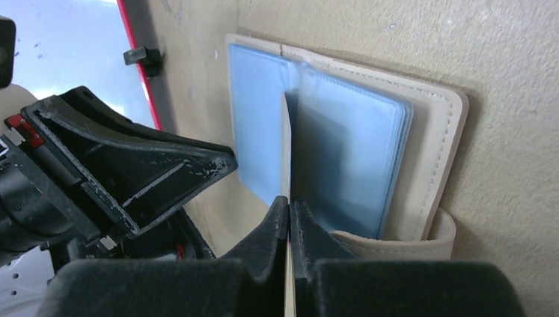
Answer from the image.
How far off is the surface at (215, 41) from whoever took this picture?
About 0.243 m.
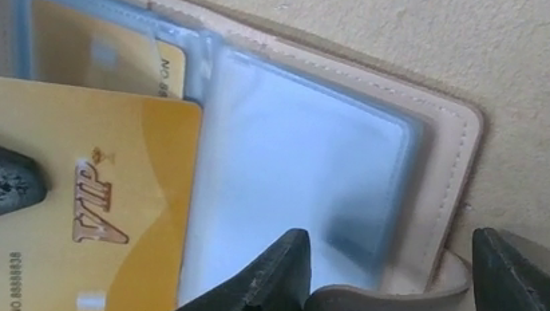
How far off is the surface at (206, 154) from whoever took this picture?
About 0.176 m.
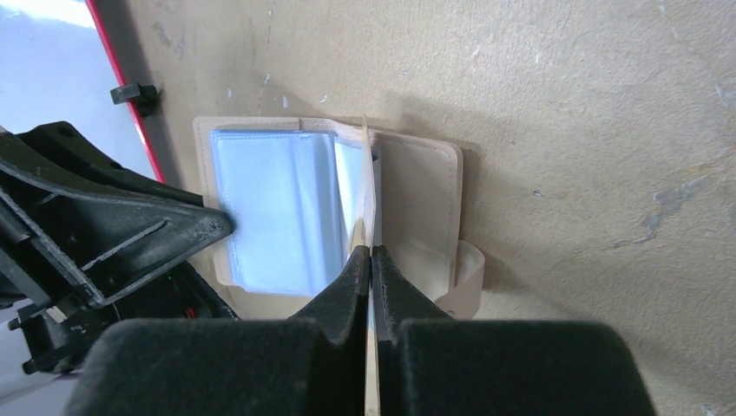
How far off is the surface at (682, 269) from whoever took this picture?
About 0.103 m.
